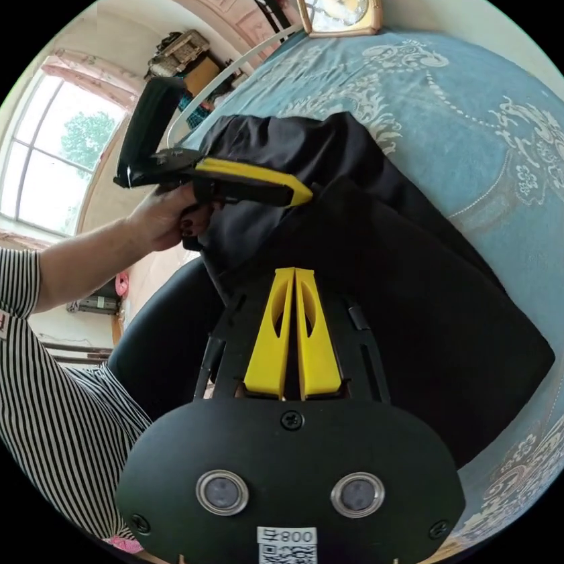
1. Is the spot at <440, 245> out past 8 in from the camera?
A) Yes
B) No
B
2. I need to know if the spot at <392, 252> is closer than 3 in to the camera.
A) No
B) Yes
A
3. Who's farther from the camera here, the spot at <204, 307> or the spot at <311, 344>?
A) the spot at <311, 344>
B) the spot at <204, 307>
B
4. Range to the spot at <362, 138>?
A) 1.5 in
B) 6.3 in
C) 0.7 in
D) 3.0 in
B
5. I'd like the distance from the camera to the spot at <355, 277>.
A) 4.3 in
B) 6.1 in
B
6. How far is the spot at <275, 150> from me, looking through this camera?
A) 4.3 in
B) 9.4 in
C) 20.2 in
B
